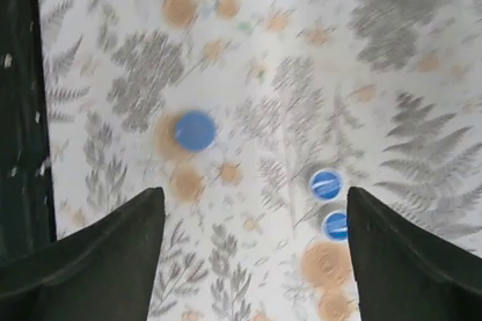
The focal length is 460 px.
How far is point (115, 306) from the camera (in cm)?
10.1
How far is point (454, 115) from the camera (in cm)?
38.8
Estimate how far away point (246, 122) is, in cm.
38.6
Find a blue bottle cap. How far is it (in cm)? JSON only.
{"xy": [326, 183], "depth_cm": 37.8}
